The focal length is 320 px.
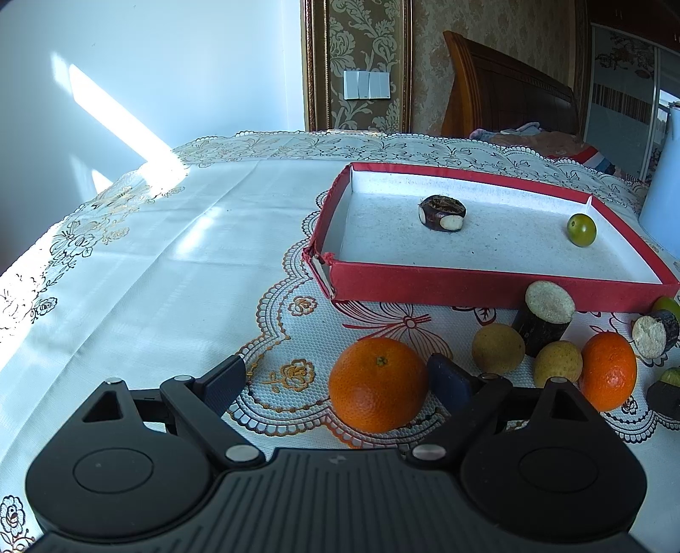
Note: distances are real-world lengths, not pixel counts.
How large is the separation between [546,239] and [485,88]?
3.690 feet

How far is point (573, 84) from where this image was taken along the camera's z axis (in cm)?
166.3

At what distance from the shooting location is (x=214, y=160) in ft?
1.55

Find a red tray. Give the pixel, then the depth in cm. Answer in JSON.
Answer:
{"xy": [467, 282], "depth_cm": 17.3}

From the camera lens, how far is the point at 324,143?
0.53m

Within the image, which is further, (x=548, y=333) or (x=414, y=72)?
(x=414, y=72)

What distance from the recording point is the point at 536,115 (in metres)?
1.32

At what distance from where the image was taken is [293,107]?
76.6 centimetres

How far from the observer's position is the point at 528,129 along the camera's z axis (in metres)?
1.21

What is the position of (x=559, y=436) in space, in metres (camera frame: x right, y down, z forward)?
(0.054, 0.037, 0.056)

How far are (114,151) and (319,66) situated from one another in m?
0.57

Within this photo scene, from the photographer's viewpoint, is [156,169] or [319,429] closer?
[319,429]

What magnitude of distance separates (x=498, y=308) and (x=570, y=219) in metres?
0.17

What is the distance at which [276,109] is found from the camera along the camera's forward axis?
2.484 feet

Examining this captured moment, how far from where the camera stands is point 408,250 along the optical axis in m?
0.24

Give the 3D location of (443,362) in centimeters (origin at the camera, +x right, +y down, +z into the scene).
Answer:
(4.4, 3.2, 12.3)

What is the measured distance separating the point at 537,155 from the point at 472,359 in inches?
23.03

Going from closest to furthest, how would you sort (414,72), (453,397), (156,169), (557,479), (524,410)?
(557,479) → (524,410) → (453,397) → (156,169) → (414,72)
